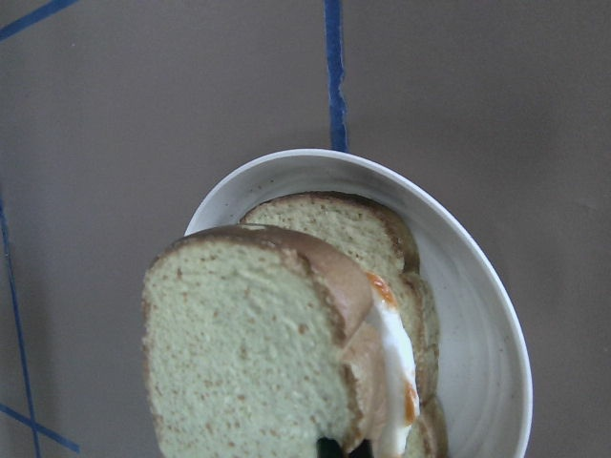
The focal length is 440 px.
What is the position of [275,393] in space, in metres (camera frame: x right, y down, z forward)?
(-0.010, 0.053, 0.140)

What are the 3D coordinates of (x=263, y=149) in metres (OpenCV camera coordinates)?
(-0.026, -0.046, 0.258)

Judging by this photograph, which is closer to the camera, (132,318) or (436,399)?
(436,399)

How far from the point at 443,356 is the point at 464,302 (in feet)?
0.10

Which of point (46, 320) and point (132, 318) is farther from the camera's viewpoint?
point (46, 320)

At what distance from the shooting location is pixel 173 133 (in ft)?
0.98

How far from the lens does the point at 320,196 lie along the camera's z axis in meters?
0.21

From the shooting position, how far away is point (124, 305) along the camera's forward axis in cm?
35.6

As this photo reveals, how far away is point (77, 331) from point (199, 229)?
0.23 meters

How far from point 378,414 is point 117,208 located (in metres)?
0.28

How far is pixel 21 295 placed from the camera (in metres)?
0.46

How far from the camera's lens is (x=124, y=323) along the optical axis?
360 mm

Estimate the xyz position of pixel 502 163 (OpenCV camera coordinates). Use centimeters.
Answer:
(8.4, -2.7, 18.9)

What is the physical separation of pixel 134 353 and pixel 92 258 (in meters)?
0.09

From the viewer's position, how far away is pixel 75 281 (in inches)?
15.46

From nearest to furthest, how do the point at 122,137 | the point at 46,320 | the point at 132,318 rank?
1. the point at 122,137
2. the point at 132,318
3. the point at 46,320

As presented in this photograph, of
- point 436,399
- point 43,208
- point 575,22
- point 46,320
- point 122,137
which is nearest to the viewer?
point 575,22

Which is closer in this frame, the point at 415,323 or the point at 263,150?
the point at 415,323

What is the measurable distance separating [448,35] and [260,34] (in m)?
0.11

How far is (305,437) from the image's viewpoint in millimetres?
134

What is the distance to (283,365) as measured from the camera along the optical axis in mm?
137

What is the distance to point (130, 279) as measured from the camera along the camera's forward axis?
1.138 ft

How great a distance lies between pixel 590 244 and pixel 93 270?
35.7cm
